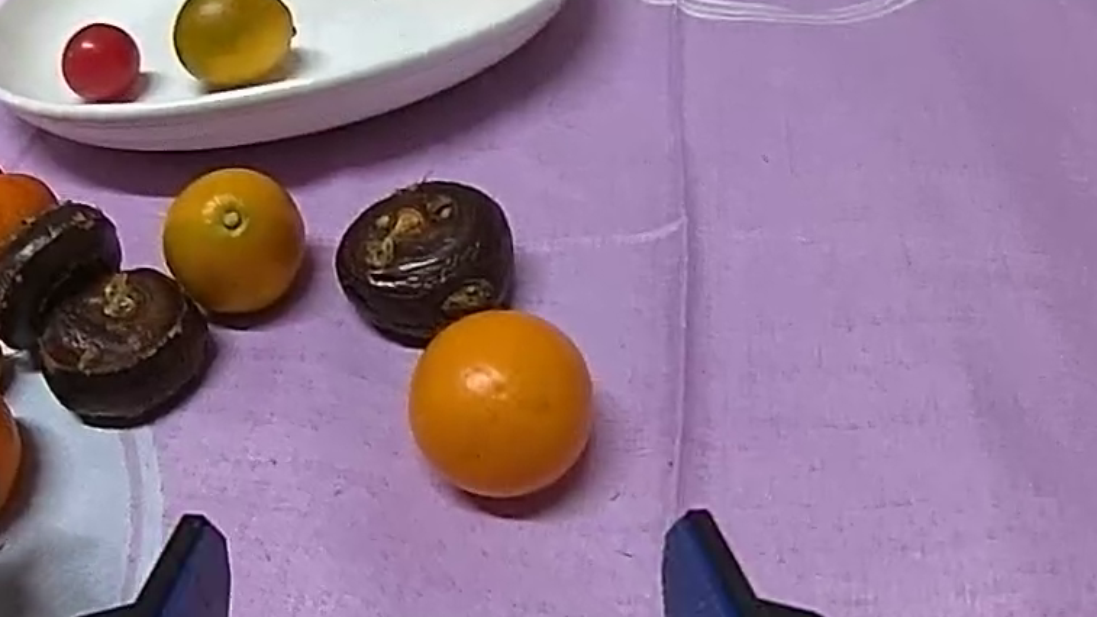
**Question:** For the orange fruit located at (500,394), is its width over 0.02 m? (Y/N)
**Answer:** Y

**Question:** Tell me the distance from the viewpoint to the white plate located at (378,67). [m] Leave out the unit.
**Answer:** 0.250

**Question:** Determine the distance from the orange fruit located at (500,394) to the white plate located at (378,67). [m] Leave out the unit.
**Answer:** 0.122

